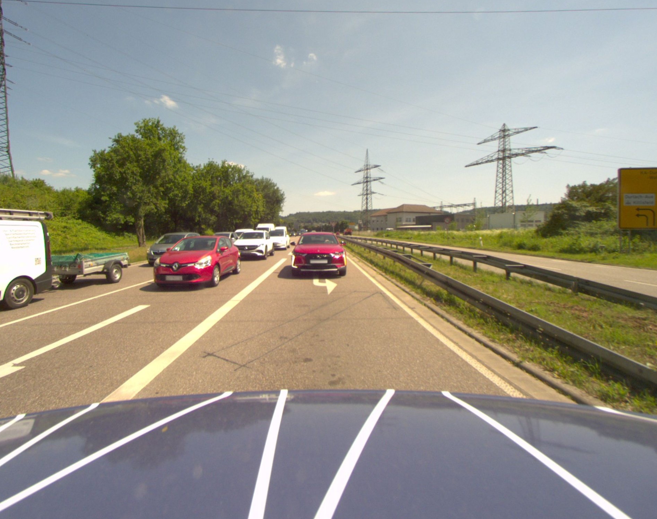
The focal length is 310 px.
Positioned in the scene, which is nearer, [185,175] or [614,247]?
[614,247]

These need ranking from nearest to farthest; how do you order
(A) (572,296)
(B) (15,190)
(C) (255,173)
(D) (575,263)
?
(A) (572,296)
(D) (575,263)
(B) (15,190)
(C) (255,173)

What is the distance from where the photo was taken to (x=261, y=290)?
8.76 metres

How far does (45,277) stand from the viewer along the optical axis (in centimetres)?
646

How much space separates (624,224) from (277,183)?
60.1 meters

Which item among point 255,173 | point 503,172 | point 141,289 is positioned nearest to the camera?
point 141,289

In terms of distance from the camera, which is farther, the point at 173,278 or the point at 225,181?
the point at 225,181

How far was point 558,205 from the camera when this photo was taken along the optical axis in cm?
3718

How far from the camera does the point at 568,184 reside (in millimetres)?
38734

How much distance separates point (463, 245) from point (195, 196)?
104 ft

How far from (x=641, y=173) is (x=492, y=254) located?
9184 millimetres

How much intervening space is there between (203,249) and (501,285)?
9.29 metres

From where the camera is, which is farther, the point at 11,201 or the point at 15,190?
the point at 15,190

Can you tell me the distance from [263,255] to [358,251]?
7.69 metres

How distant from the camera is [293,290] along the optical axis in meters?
8.84

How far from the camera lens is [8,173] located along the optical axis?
2355 centimetres

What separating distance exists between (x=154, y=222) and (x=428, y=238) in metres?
39.0

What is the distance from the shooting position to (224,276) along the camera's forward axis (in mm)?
9285

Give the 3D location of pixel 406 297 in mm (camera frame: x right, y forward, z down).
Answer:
(1754, 7982, 871)

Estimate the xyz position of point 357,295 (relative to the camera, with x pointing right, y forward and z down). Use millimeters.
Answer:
(643, 8314, 904)

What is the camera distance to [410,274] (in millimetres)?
9508

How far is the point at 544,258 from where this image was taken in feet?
77.6

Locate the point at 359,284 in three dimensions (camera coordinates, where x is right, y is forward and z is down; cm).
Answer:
(83, 998, 73)
